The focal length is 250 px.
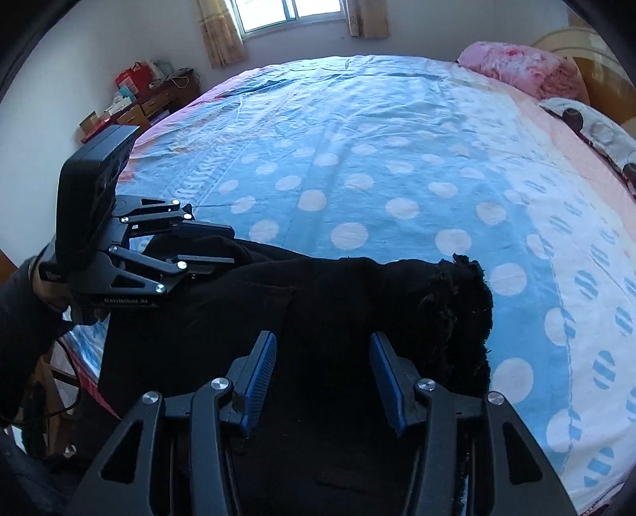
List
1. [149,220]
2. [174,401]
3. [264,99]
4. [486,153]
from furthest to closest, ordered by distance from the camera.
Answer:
[264,99], [486,153], [149,220], [174,401]

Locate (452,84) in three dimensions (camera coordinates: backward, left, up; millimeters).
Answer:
(-447, -366, 520)

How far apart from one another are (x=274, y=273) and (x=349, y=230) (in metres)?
0.084

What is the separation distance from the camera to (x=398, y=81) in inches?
18.62

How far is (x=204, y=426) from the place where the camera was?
0.173 ft

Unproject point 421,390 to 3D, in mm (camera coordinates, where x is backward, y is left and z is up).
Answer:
(-69, -34, -39)

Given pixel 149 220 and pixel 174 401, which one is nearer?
pixel 174 401

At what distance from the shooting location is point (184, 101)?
1.650 m

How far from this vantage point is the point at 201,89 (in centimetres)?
178.9

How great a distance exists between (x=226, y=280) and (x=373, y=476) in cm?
14.8

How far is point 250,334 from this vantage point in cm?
13.3

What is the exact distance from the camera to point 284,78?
2.096 feet

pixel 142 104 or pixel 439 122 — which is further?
pixel 142 104

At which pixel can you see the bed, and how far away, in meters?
(358, 131), 0.309 meters

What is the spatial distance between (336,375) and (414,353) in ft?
0.139

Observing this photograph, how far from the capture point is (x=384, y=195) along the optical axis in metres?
0.220

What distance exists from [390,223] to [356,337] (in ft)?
0.382

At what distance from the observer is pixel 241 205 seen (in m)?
0.255
